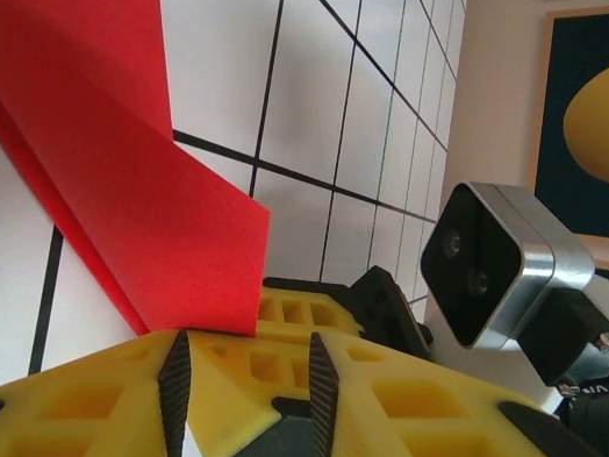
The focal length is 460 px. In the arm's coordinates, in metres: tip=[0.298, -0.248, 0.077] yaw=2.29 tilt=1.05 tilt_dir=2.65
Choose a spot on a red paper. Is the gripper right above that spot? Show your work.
Red paper: pixel (48, 33)
Where the gripper would land: (45, 286)
Error right in the picture ≈ 0.003 m
Error up in the picture ≈ 0.069 m
Picture right, in the arm's axes = (cos(yaw), sin(yaw)) = (cos(2.29), sin(2.29)) = (-0.659, 0.752)
Picture up, in the arm's axes = (-sin(yaw), cos(yaw)) = (-0.752, -0.659)
Move = error right × picture right + error up × picture up = 0.003 × (-0.659, 0.752) + 0.069 × (-0.752, -0.659) = (-0.054, -0.043) m
Goal = tip + move = (0.298, -0.248) + (-0.054, -0.043) = (0.244, -0.291) m
Distance to move = √((-0.054)² + (-0.043)²) = 0.069 m
Lined up (within 0.02 m)? 0.069 ≥ 0.02, so no
